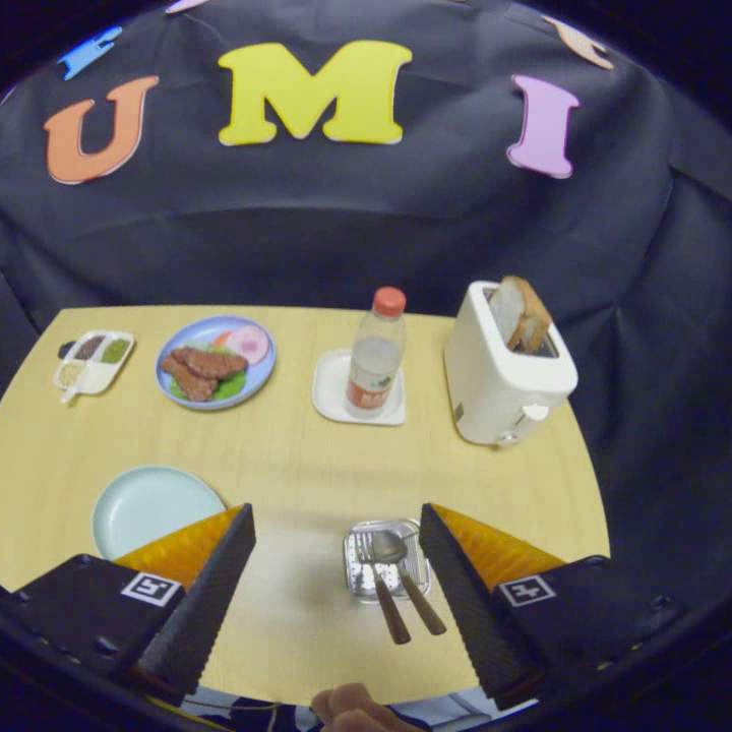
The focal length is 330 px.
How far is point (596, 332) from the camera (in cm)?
70.7
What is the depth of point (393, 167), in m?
0.49
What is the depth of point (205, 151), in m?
0.44
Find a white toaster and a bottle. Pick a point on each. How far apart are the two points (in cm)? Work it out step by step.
White toaster: at (507, 384), depth ≈ 32.8 cm
Bottle: at (380, 333), depth ≈ 33.4 cm
Difference in the image plane ≈ 15.4 cm
Depth difference = 33.4 - 32.8 = 0.6 cm
Distance = √(difference in the image plane² + depth difference²) = √(15.4² + 0.6²) = 15.4 cm
